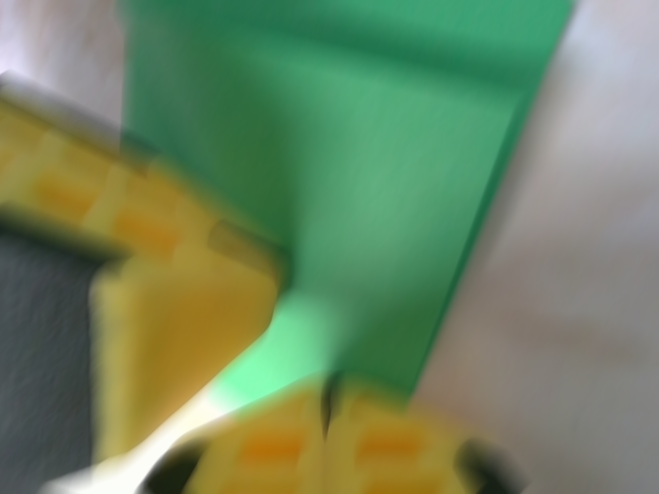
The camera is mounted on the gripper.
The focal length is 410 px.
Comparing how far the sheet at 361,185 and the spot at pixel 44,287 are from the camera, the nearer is the spot at pixel 44,287.
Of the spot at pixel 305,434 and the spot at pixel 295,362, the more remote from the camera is the spot at pixel 295,362.
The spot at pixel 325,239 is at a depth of 8.0 centimetres.
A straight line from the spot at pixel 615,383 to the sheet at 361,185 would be 5.3 centimetres long.
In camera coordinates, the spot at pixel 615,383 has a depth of 6.4 centimetres.
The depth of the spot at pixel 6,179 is 5.3 centimetres.
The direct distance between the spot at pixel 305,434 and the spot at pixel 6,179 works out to 5.9 centimetres.
